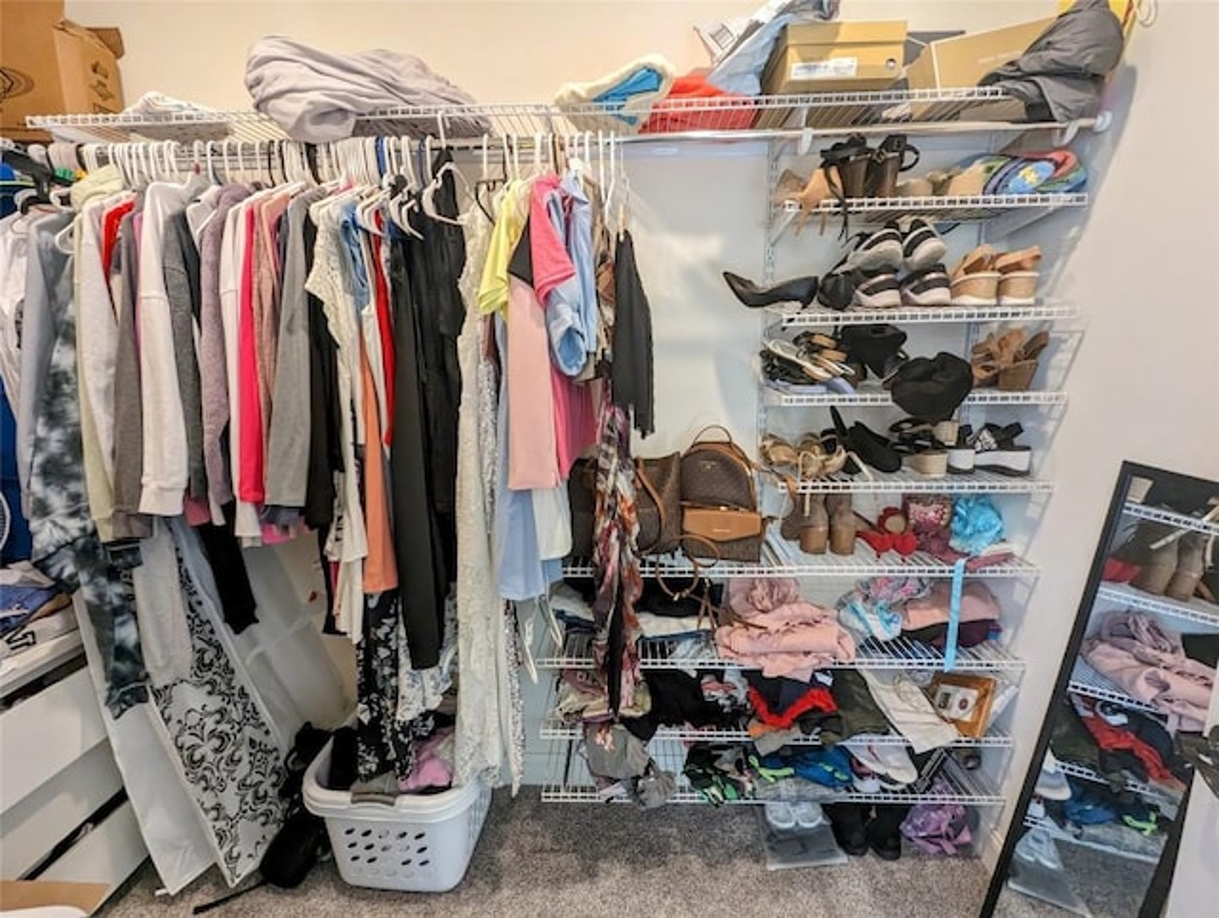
What is the real-world size of the handbag at <720, 501> at its longest?
(1) 0.21 meters
(2) 0.13 meters
(3) 0.33 meters
(3)
How long is the shoe box at <837, 58>, measured along its longest visible side?
(1) 0.58 meters
(2) 1.16 meters
(3) 2.35 meters
(4) 0.28 meters
(4)
What is the maximum extent of the cardboard box at <972, 56>?
(1) 0.69 meters
(2) 0.17 meters
(3) 0.34 meters
(4) 1.40 meters
(3)
